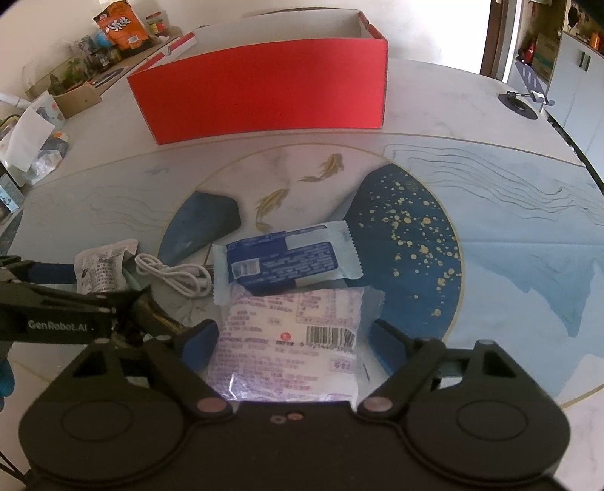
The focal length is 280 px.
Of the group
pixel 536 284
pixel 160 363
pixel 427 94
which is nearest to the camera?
pixel 160 363

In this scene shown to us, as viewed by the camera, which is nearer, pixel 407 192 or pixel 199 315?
pixel 199 315

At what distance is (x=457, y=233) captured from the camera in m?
0.201

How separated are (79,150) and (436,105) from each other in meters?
0.599

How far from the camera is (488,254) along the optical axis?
18.7 cm

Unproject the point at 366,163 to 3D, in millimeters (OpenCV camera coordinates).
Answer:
(67, -90, 252)

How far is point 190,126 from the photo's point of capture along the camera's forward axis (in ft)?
0.958

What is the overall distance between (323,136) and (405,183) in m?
0.106

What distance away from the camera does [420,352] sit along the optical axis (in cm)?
7.8

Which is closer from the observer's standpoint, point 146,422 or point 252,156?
point 146,422

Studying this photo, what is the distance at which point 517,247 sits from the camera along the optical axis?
187 millimetres

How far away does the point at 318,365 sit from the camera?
11.4 cm

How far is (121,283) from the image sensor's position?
0.614 ft

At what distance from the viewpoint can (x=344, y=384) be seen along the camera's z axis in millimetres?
112

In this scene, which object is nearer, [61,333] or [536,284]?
[61,333]

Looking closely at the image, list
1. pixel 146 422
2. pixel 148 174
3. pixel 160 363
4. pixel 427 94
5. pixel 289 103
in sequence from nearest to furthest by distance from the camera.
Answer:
pixel 146 422
pixel 160 363
pixel 289 103
pixel 148 174
pixel 427 94

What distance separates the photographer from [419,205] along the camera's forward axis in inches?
8.65

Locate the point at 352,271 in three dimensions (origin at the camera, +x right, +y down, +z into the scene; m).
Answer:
(0.037, 0.009, 0.181)

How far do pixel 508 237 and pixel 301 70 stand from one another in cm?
24.5

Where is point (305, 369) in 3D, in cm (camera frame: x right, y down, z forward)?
(0.4, 4.7, 11.3)

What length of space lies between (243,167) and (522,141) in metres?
0.370

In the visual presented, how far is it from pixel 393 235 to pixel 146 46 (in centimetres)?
112.7

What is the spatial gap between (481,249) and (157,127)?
1.215 feet
